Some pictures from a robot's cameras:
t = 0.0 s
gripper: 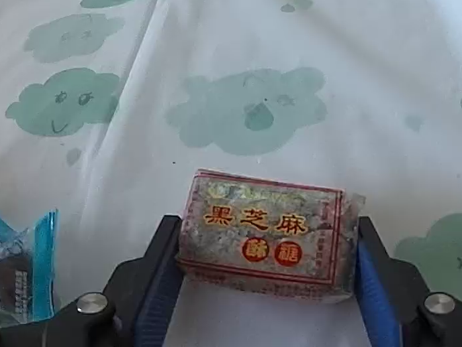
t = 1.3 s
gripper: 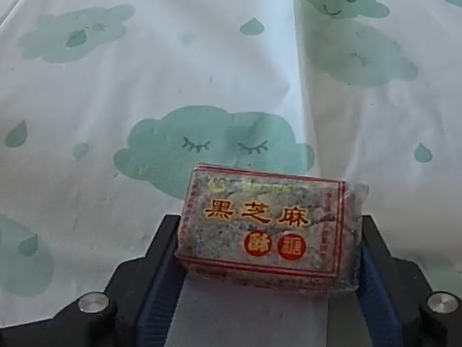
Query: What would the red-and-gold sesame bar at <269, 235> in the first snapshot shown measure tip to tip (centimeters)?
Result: Based on the photo, the length of the red-and-gold sesame bar at <269, 235> in the first snapshot shown is estimated at 4.7 centimeters.
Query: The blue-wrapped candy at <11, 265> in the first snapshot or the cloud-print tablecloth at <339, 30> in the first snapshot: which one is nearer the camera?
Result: Of the cloud-print tablecloth at <339, 30> in the first snapshot and the blue-wrapped candy at <11, 265> in the first snapshot, the one nearer the lens is the blue-wrapped candy.
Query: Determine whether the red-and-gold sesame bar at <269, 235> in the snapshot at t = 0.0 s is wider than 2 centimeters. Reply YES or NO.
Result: YES
